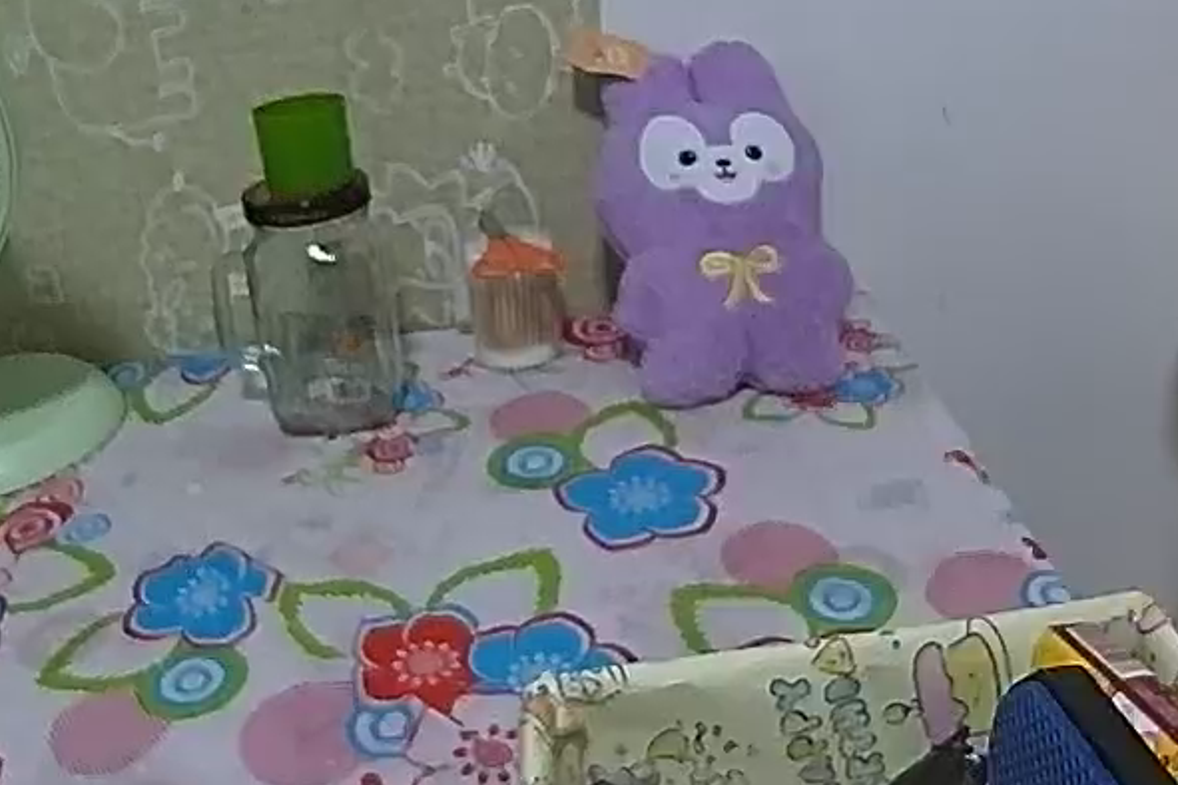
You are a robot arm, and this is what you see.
What's the actual width across the purple plush toy at column 738, row 285?

Best guess: 12 centimetres.

Camera-to-purple plush toy at column 738, row 285 range?

Somewhere near 66 centimetres.

camera to the box at column 770, row 754 distance pls

34 centimetres or so.

